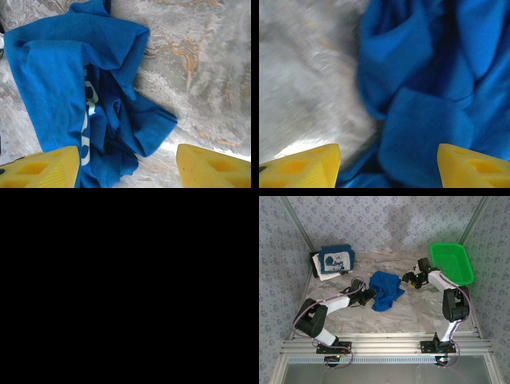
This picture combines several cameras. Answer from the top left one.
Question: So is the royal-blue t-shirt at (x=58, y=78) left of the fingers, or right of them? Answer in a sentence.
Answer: Relative to the gripper, the royal-blue t-shirt at (x=58, y=78) is on the left.

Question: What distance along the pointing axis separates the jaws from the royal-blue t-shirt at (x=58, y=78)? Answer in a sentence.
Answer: Moving straight along its axis, the tool tip reaches the level of the royal-blue t-shirt at (x=58, y=78) after 2.5 inches.

